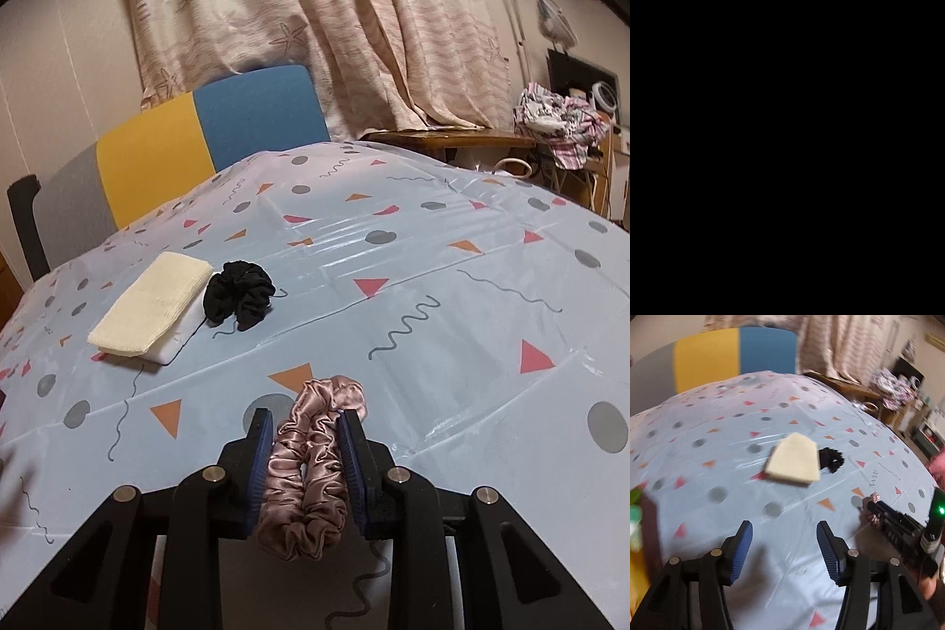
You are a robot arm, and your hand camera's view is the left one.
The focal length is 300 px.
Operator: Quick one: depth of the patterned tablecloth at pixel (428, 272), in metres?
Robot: 0.219
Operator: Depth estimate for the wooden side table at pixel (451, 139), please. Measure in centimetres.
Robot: 67.5
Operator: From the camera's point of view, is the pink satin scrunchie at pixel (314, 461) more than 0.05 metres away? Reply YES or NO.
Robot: YES
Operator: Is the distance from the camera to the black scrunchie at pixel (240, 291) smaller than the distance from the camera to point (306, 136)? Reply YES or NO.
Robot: YES
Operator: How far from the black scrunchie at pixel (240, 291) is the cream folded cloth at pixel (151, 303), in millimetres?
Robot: 76
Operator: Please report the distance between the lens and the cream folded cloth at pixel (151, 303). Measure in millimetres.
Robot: 212
